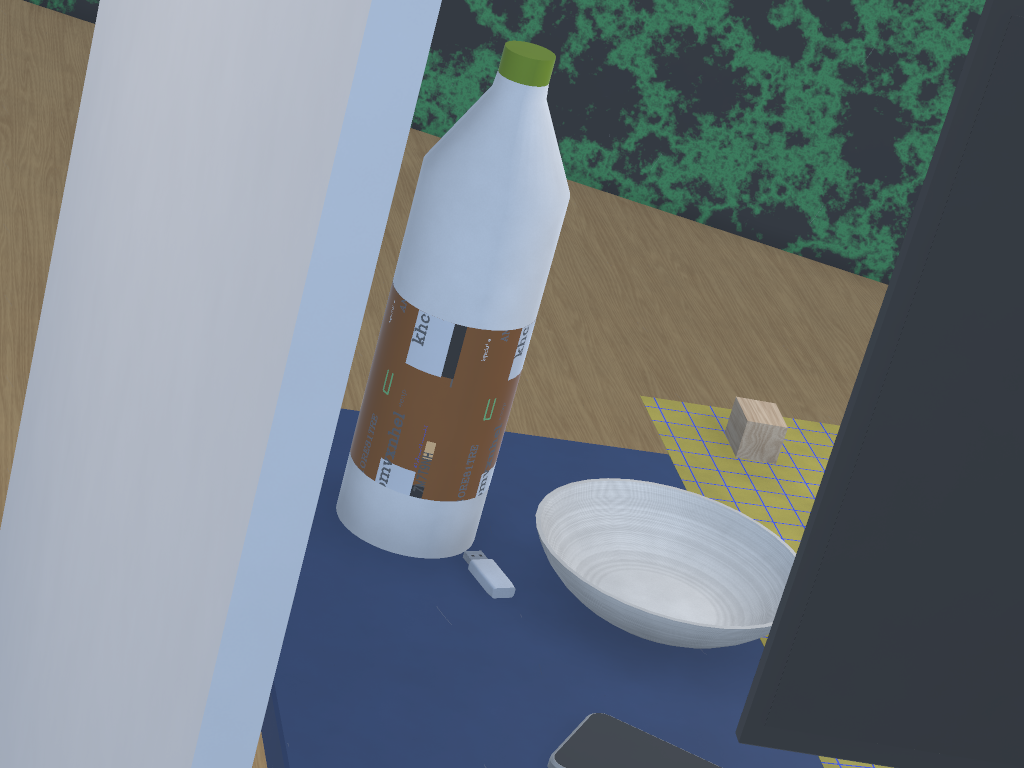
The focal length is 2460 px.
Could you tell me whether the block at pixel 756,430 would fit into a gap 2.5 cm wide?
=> no
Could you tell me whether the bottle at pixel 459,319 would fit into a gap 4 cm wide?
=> no
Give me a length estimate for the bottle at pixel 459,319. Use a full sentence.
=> The true length of the bottle at pixel 459,319, not its pixel size, is 32 cm.
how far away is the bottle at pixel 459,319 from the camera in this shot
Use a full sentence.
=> The image puts the bottle at pixel 459,319 at a depth of 142 cm.
